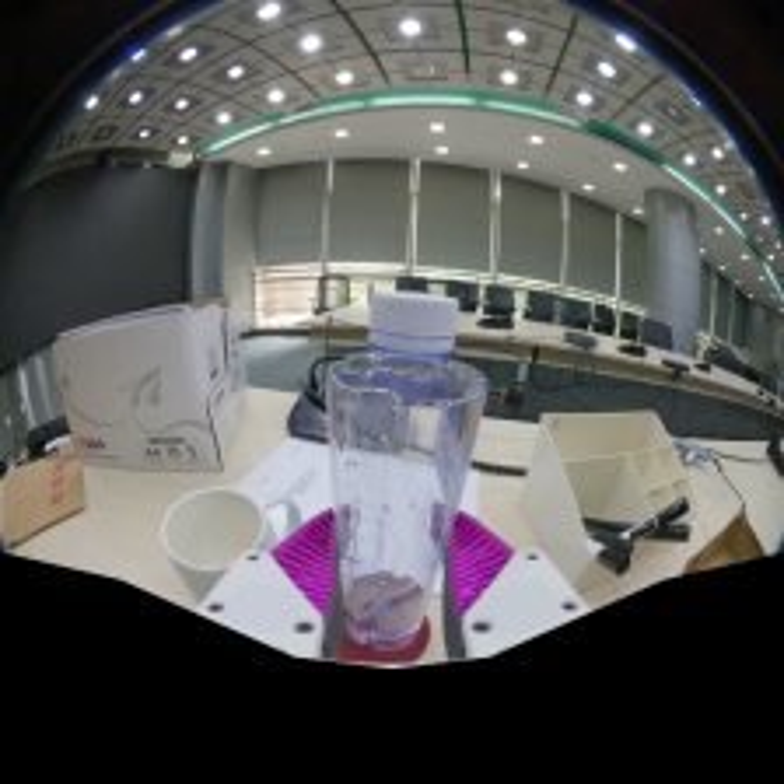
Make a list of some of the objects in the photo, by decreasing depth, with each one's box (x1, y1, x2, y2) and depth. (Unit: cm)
1. black office chair: [592, 304, 616, 336], 449.2 cm
2. black office chair: [476, 284, 514, 329], 448.2 cm
3. black office chair: [620, 312, 640, 340], 444.5 cm
4. black office chair: [444, 280, 480, 312], 443.4 cm
5. black office chair: [396, 276, 427, 294], 434.0 cm
6. black office chair: [564, 298, 592, 329], 433.5 cm
7. black office chair: [525, 290, 556, 322], 433.3 cm
8. white paper sheet: [234, 438, 480, 536], 38.8 cm
9. beige desk organizer: [522, 410, 696, 592], 27.3 cm
10. white mug: [161, 486, 301, 602], 19.5 cm

